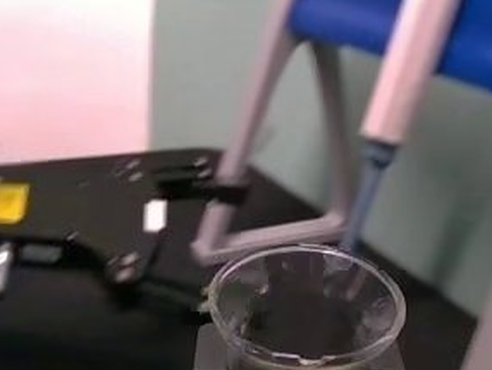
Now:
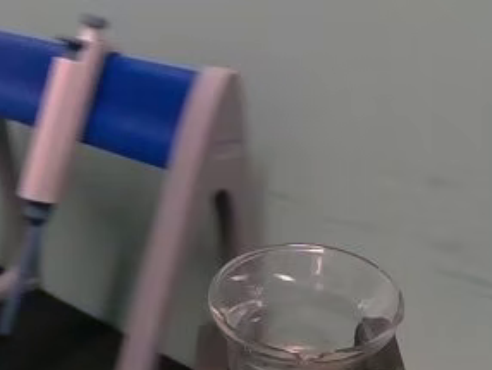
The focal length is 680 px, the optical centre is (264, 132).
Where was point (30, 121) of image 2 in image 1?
[379, 47]
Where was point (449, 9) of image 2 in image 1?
out of view
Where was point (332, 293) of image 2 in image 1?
moved
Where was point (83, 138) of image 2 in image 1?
[438, 69]
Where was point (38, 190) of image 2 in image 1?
[384, 127]
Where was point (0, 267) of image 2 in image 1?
[321, 212]
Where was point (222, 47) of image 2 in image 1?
out of view
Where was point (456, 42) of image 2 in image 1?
out of view
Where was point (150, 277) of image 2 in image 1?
out of view
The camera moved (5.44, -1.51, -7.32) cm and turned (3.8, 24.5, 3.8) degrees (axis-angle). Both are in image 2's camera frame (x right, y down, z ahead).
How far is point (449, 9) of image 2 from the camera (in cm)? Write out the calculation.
Same point in image 1: out of view, so can't triangulate
Estimated depth ≈ 43.6 cm
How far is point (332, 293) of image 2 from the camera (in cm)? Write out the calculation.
Same point in image 1: it moved, so can't triangulate
Estimated depth ≈ 16.3 cm
